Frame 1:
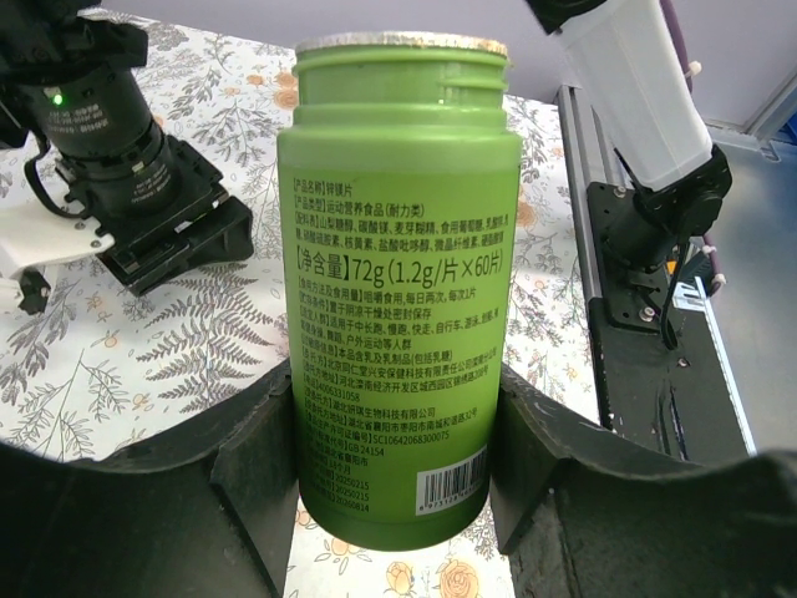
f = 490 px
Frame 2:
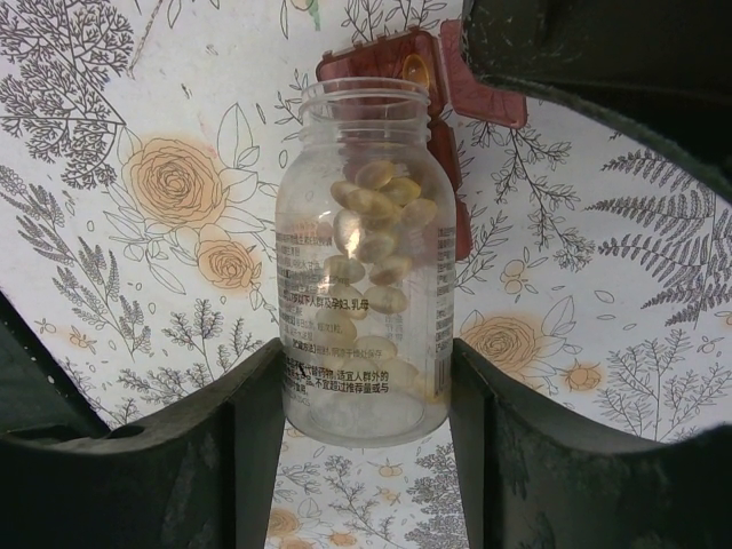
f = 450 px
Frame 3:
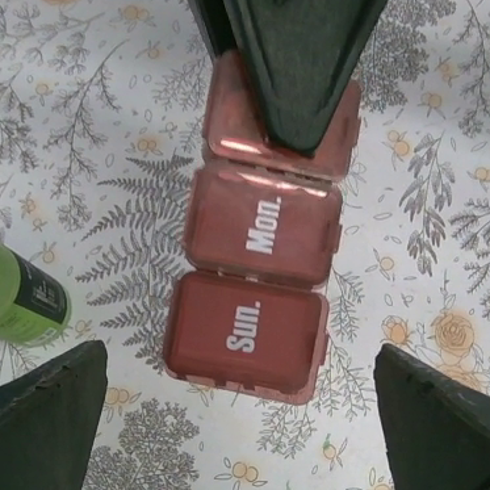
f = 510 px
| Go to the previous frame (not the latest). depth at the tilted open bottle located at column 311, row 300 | 11.2 centimetres |
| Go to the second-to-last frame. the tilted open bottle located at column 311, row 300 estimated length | 9.3 centimetres |
